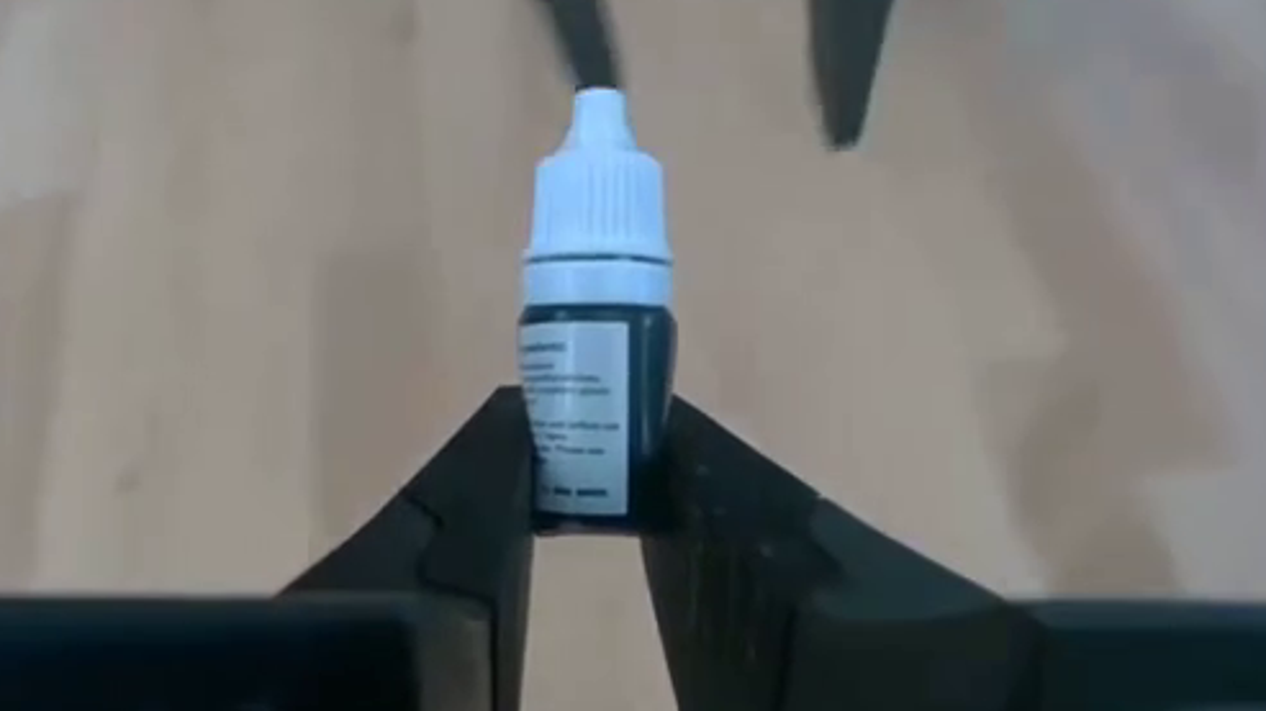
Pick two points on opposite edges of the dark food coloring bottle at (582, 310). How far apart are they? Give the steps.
Real size: about 1.6 cm
Endpoints: (525, 310), (668, 310)
Size in pixels = 668 - 525 = 143 px
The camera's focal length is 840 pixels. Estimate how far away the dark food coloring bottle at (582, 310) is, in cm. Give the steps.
Depth = focal length * real size / size in pixels = 840 * 1.6 / 143 = 9.4 cm
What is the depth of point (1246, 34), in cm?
39.6
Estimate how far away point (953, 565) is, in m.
0.276
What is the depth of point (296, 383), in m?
0.303
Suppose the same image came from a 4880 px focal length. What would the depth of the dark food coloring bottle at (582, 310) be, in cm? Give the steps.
Depth = focal length * real size / size in pixels = 4880 * 1.6 / 143 = 54.6 cm
